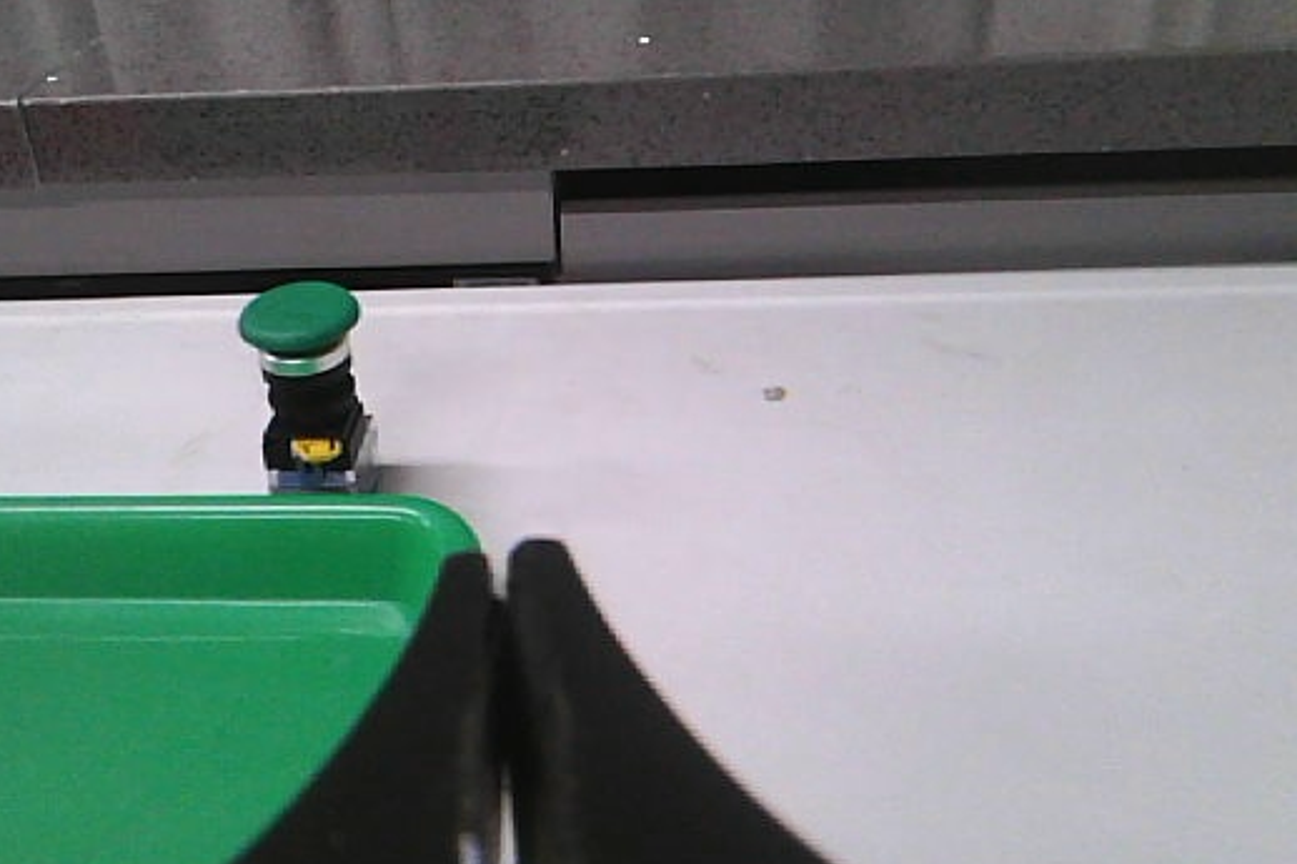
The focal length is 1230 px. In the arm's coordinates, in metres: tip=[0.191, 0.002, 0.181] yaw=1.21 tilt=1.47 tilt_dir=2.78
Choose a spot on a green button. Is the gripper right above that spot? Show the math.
Green button: pixel (296, 319)
Going straight down, the gripper lands: below the image
Gap right in the image ≈ -0.071 m
Gap up in the image ≈ 0.251 m
Image right, in the arm's axes = (cos(yaw), sin(yaw)) = (cos(1.21), sin(1.21)) = (0.353, 0.936)
Image up, in the arm's axes = (-sin(yaw), cos(yaw)) = (-0.936, 0.353)
Move = gap right · image right + gap up · image up = -0.071 · (0.353, 0.936) + 0.251 · (-0.936, 0.353) = (-0.260, 0.022) m
Target = tip + move = (0.191, 0.002) + (-0.260, 0.022) = (-0.069, 0.024) m
Distance to move = √((-0.260)² + 0.022²) = 0.261 m
Lined up (within 0.02 m)? 0.261 ≥ 0.02, so no
